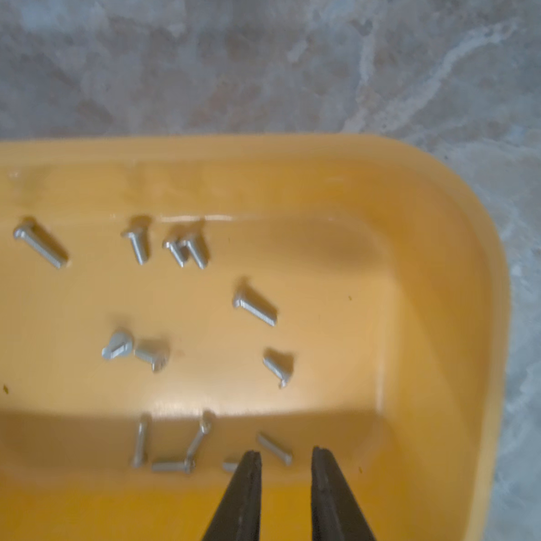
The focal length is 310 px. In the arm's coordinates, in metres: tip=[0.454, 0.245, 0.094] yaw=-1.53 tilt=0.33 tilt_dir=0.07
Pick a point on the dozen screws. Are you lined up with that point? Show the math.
Dozen screws: pixel (254, 305)
Going straight down, the gripper lands at: (289, 370)
Offset right in the picture: about -0.019 m
Offset up in the picture: about 0.034 m
Picture right, in the arm's axes = (cos(yaw), sin(yaw)) = (cos(-1.53), sin(-1.53)) = (0.041, -0.999)
Picture up, in the arm's axes = (-sin(yaw), cos(yaw)) = (0.999, 0.041)
Move = offset right * picture right + offset up * picture up = -0.019 * (0.041, -0.999) + 0.034 * (0.999, 0.041) = (0.033, 0.020) m
New position = tip + move = (0.454, 0.245) + (0.033, 0.020) = (0.487, 0.265) m
Distance to move = sqrt(0.033^2 + 0.020^2) = 0.039 m
Lined up (within 0.02 m)? 0.039 >= 0.02, so no
